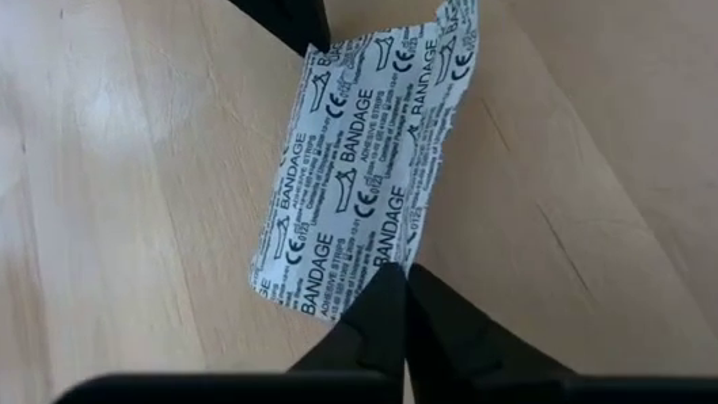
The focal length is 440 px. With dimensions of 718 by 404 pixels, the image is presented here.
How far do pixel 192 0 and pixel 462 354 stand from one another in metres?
0.185

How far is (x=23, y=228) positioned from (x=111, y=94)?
0.299 ft

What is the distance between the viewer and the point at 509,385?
0.053m

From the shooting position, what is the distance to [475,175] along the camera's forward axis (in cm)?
11.7

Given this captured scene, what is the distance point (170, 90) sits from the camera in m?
0.186

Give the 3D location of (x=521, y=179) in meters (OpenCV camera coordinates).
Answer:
(0.041, -0.006, 0.111)

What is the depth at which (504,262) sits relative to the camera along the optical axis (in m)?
0.110

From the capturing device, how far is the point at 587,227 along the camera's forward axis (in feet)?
0.334

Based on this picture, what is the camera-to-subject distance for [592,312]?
0.324 ft

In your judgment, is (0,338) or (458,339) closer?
(458,339)

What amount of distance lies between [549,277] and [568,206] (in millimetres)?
18

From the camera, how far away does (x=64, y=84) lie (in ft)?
0.756

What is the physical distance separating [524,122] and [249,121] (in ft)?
0.315

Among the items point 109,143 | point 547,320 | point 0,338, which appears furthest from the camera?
point 0,338

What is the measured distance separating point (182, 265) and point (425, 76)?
0.112 m

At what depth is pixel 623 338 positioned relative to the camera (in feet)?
0.312

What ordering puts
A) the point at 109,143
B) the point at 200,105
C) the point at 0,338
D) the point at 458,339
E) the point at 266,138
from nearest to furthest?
the point at 458,339 → the point at 266,138 → the point at 200,105 → the point at 109,143 → the point at 0,338

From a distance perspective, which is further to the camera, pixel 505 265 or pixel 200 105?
pixel 200 105

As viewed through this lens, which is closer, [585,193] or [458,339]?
[458,339]

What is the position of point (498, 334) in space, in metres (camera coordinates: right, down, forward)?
(0.022, 0.021, 0.069)

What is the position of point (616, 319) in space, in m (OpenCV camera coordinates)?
(0.058, 0.026, 0.096)

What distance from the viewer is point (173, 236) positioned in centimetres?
17.2

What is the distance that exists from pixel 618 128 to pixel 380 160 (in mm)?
60
